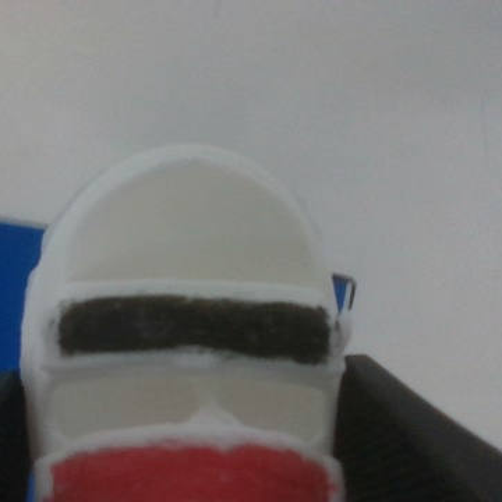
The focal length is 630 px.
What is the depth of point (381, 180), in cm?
23.5
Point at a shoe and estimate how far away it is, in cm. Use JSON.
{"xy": [187, 347], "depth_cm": 8.7}
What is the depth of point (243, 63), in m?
0.23
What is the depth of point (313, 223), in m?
0.23
